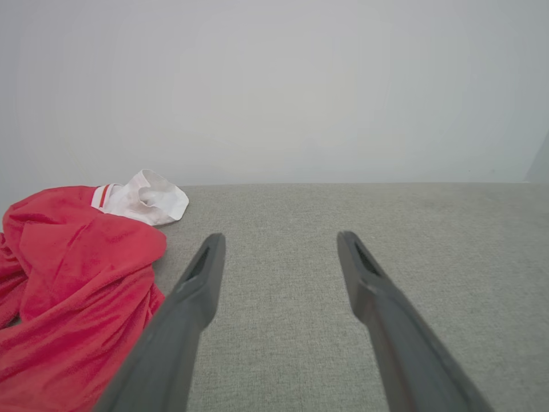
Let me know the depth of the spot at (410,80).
57.9 cm
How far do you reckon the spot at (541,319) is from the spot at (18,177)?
92.7 cm
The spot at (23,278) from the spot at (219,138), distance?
43.6 cm
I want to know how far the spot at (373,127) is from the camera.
63.3 cm
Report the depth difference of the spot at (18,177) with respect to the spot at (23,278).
37.9 cm
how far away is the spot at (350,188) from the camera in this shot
46.1 cm
